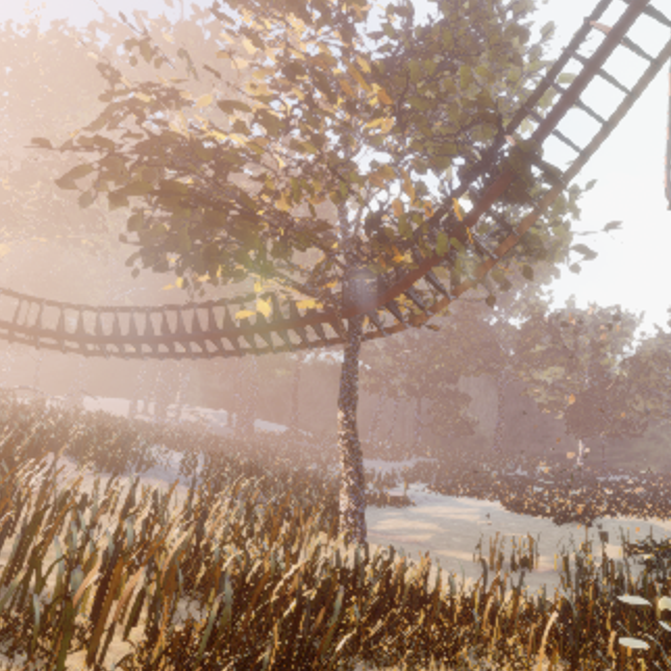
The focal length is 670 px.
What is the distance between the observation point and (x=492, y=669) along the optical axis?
33.7ft

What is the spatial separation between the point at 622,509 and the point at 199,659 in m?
30.8

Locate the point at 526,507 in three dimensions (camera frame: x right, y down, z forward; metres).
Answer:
(9.35, 8.12, 31.89)

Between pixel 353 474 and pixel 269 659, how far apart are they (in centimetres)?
1348

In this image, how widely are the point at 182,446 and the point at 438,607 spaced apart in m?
36.9

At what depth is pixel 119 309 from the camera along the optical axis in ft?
98.2

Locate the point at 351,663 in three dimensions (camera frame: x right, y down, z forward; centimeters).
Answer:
(31, 444, 963)

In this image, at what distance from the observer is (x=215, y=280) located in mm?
26764

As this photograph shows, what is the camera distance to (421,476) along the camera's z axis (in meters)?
54.2

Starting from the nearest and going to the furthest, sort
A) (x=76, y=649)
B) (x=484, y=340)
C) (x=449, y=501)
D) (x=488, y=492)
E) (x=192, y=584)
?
(x=76, y=649) < (x=192, y=584) < (x=449, y=501) < (x=488, y=492) < (x=484, y=340)

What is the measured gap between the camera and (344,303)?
2157 centimetres

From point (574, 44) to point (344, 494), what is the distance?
47.9 ft

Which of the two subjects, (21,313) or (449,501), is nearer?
(449,501)

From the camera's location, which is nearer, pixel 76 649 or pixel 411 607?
pixel 76 649

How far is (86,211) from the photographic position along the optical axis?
1814 inches

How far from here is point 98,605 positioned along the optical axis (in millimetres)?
8816

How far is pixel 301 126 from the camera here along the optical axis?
16.1m

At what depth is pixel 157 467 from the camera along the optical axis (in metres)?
29.3

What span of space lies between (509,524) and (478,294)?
50714 millimetres

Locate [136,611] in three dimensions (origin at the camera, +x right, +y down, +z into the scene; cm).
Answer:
(-242, 344, 924)

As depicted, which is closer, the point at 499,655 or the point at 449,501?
the point at 499,655

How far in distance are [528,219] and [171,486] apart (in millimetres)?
11325

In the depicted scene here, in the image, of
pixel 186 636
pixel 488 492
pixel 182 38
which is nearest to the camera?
pixel 186 636
